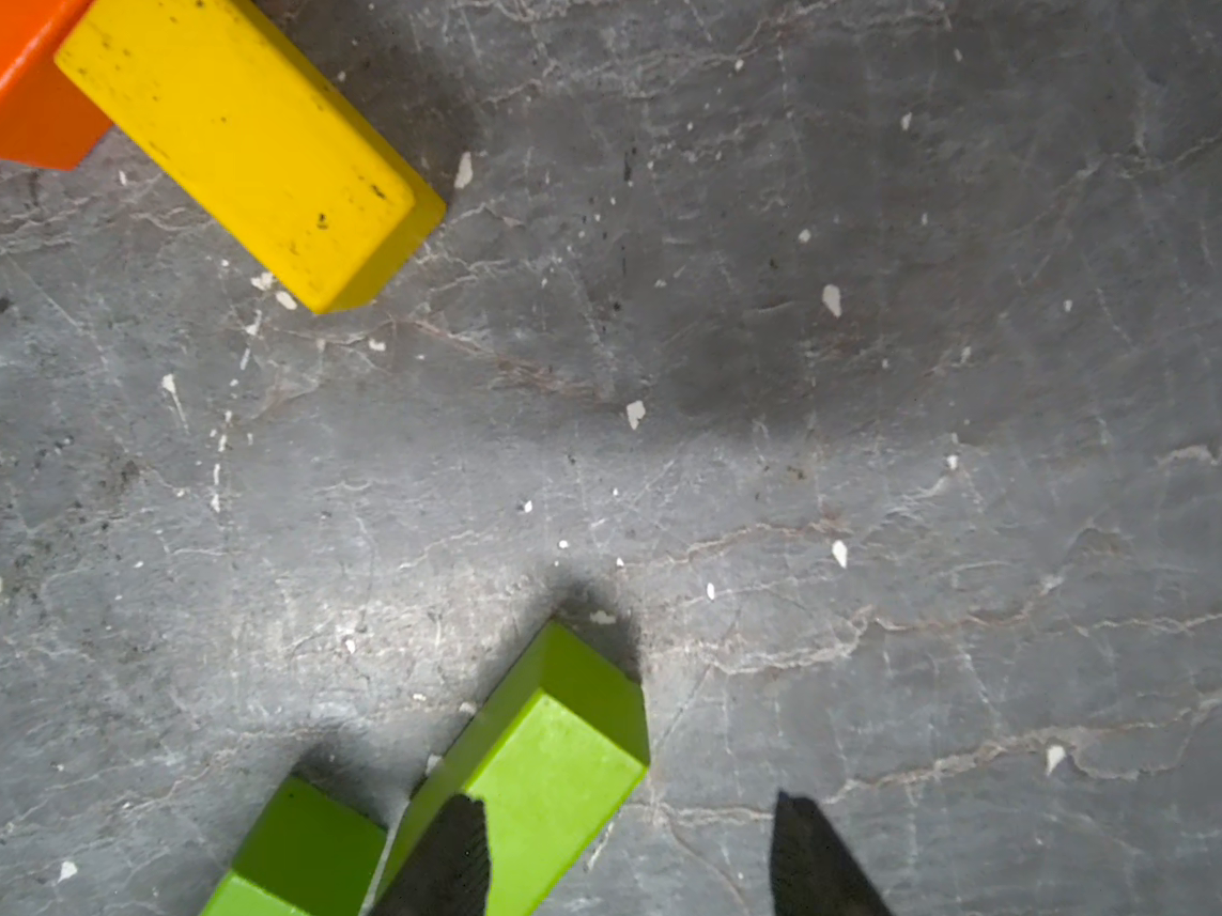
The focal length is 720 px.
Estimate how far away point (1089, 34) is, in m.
0.154
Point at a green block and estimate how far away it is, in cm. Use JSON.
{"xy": [552, 753], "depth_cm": 14.8}
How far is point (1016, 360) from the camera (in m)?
0.167
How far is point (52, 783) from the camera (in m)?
0.178
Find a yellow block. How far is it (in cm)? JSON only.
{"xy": [173, 53], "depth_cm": 12.2}
